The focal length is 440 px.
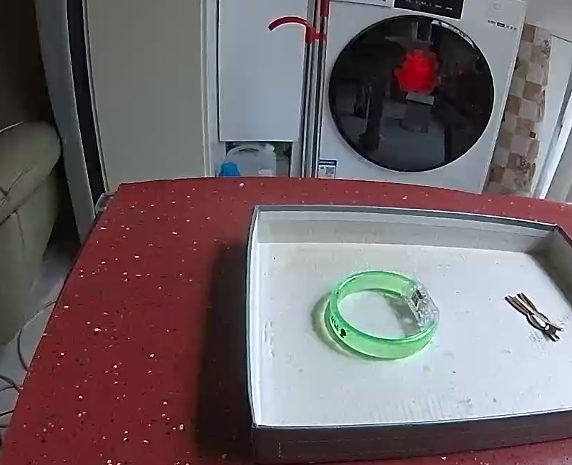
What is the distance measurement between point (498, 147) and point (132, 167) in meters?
1.146

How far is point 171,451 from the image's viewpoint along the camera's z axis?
0.696ft

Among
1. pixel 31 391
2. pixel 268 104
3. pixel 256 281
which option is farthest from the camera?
pixel 268 104

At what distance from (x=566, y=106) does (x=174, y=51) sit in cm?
135.0

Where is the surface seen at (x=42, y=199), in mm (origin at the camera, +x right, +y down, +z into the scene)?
(-559, -107, 919)

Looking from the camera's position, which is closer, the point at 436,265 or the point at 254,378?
the point at 254,378

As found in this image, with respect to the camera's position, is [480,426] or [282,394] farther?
[282,394]

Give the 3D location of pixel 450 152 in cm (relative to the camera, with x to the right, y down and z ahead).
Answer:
(51.0, -27.6, 132.5)

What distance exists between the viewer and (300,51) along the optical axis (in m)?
1.195

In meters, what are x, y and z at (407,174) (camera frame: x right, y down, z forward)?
(0.380, -0.194, 1.367)

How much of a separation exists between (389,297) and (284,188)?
0.667ft

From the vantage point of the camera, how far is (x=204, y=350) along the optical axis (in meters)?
0.278

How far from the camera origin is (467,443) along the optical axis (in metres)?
0.204

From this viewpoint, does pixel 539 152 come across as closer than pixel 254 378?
No

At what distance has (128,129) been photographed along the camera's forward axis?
0.977 metres

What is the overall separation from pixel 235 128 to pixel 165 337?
111.2cm

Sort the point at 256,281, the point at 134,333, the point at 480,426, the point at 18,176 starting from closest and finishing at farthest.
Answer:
the point at 480,426, the point at 134,333, the point at 256,281, the point at 18,176

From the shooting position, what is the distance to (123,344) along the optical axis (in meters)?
0.281

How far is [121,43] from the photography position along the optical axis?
0.864 metres

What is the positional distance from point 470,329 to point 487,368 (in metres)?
0.038

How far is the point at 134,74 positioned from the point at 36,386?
0.819m

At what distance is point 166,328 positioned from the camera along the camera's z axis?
29.5 cm

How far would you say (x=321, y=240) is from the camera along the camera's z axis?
380 mm
